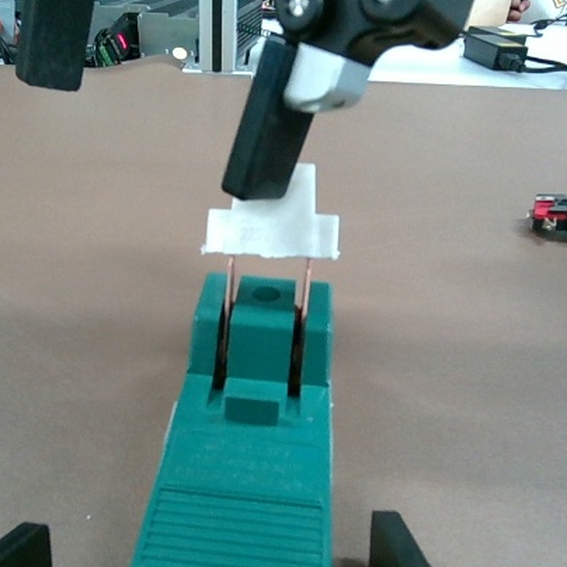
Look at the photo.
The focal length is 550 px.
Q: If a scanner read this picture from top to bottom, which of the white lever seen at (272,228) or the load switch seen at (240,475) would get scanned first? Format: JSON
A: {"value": "the white lever"}
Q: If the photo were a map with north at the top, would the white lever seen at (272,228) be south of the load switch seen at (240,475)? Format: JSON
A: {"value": "no"}
